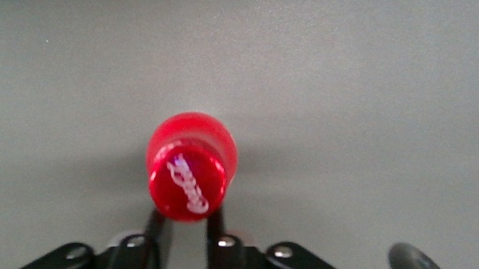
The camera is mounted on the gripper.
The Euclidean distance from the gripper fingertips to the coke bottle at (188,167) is 27 mm.
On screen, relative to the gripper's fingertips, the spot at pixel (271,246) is lower.
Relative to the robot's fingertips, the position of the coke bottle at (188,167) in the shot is higher.
